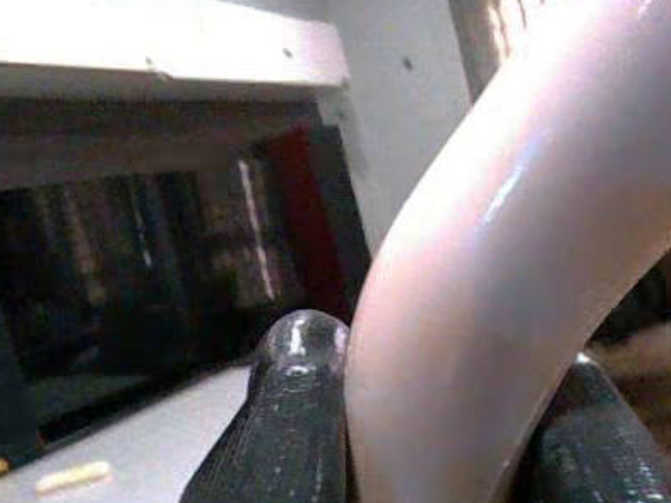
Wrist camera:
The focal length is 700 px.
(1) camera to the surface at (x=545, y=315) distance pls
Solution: approx. 6.1 centimeters
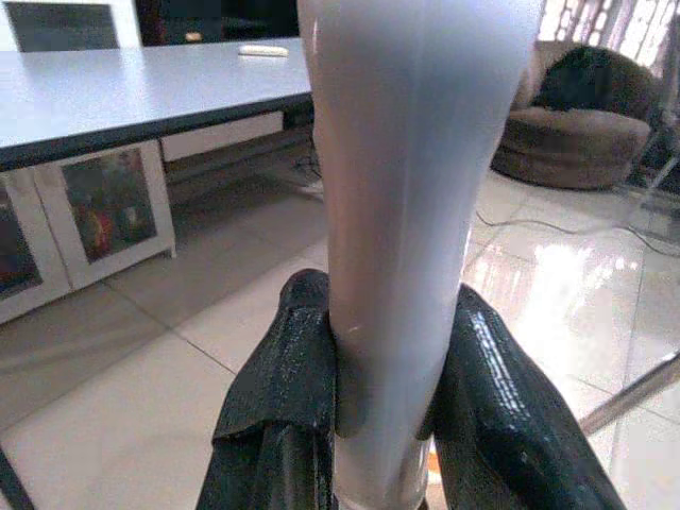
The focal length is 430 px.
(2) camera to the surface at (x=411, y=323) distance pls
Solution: approx. 6.2 centimeters
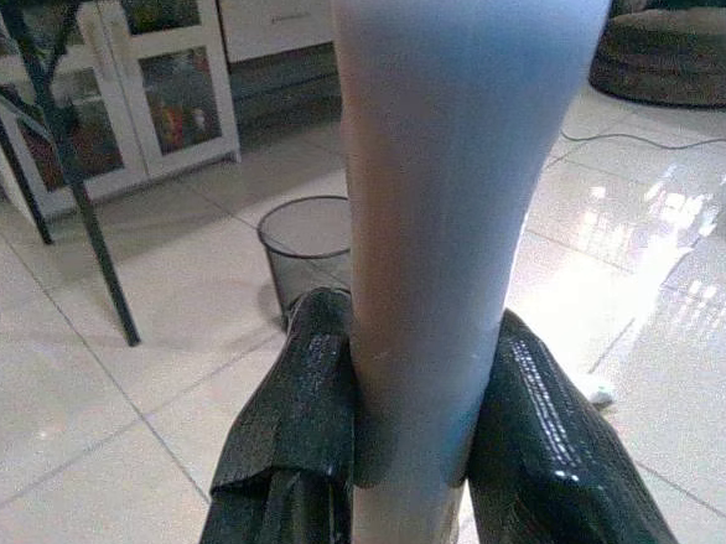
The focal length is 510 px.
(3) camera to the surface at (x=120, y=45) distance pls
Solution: approx. 133.6 centimeters
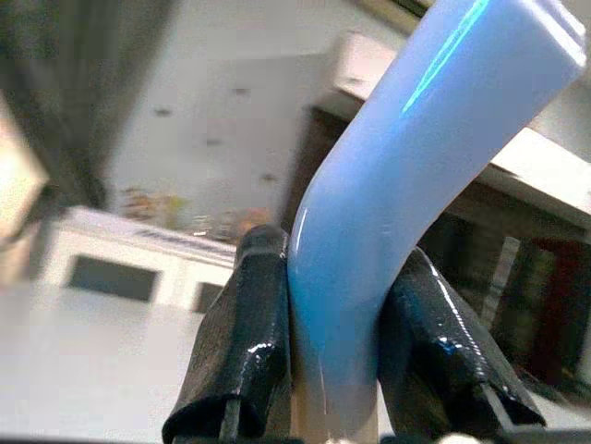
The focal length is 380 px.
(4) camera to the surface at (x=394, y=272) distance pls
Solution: approx. 6.7 centimeters
